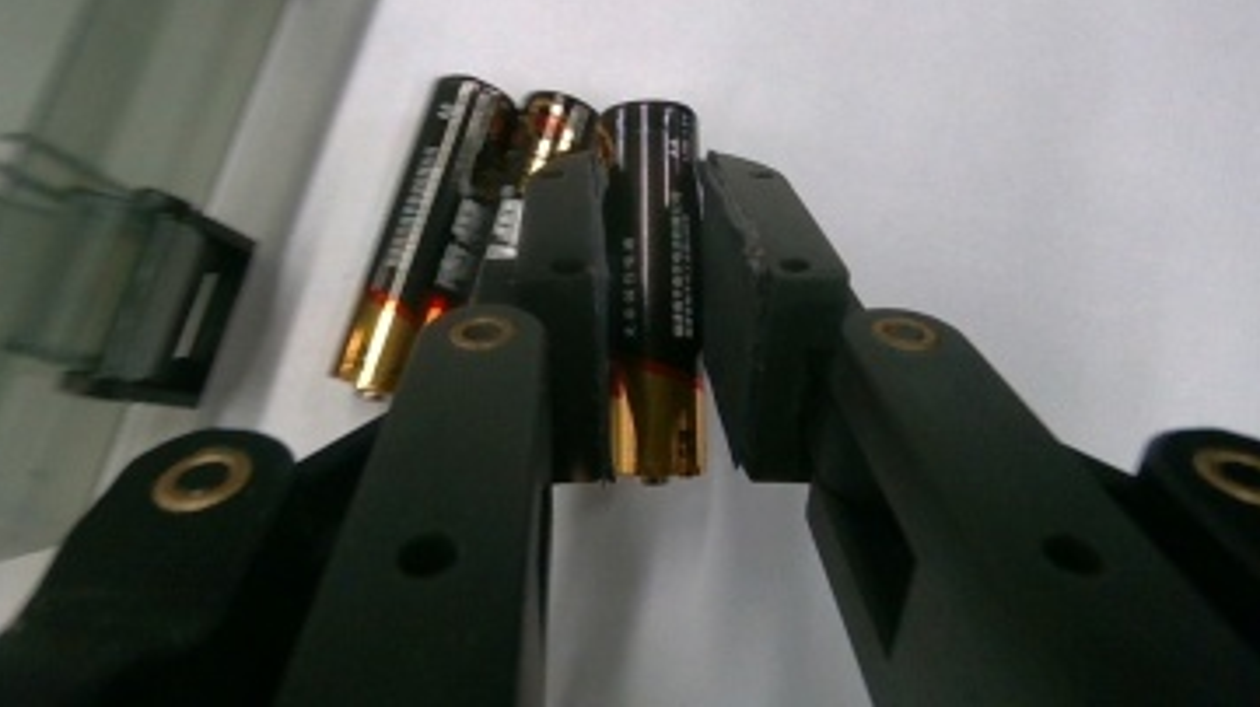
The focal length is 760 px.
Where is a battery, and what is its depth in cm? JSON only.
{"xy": [432, 243], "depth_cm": 11.0}
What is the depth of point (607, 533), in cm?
11.6
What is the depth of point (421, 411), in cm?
6.8
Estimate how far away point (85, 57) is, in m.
0.084
